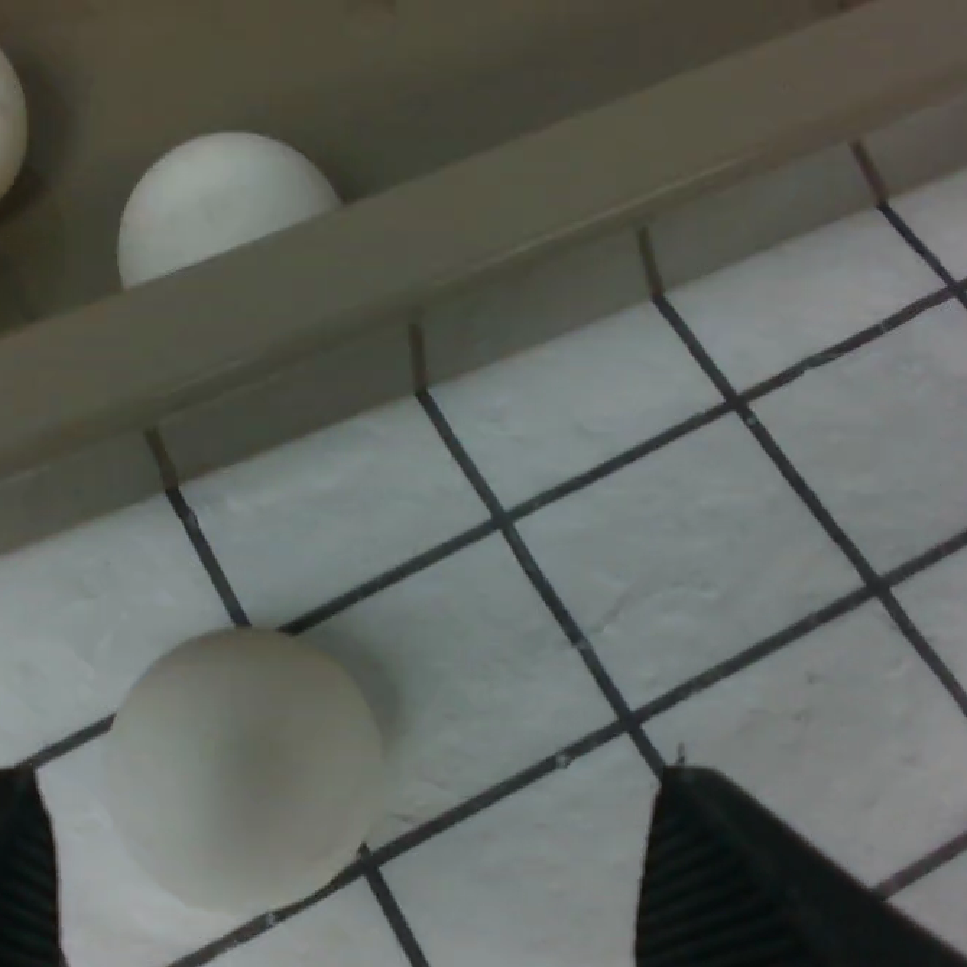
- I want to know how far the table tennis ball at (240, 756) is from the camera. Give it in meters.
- 0.182m.
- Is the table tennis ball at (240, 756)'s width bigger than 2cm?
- Yes.
